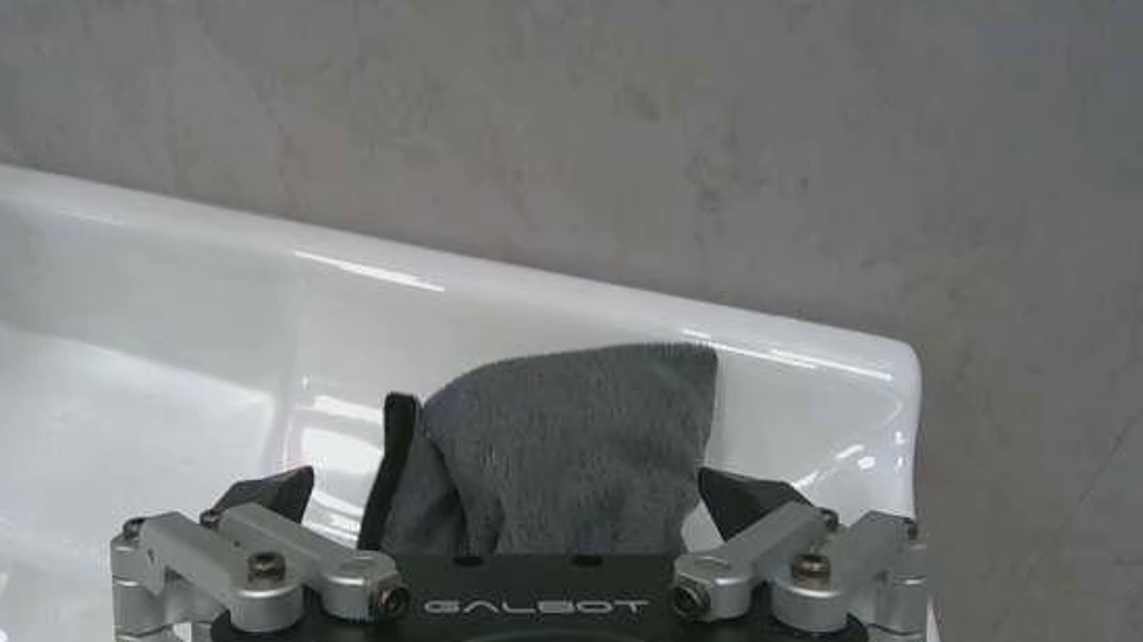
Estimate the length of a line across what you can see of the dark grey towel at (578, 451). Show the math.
Real size ≈ 9.8 cm
Edge pixels: (391, 451), (705, 451)
Apparent size = 705 - 391 = 314 px
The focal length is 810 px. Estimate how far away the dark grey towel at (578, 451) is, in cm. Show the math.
Distance = focal length · real size / apparent size = 810 · 9.8 / 314 = 25.3 cm
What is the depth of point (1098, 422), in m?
0.27
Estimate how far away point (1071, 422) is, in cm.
27.2
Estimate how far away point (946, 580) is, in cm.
31.9
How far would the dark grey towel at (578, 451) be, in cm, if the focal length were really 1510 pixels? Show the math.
Distance = focal length · real size / apparent size = 1510 · 9.8 / 314 = 47.1 cm
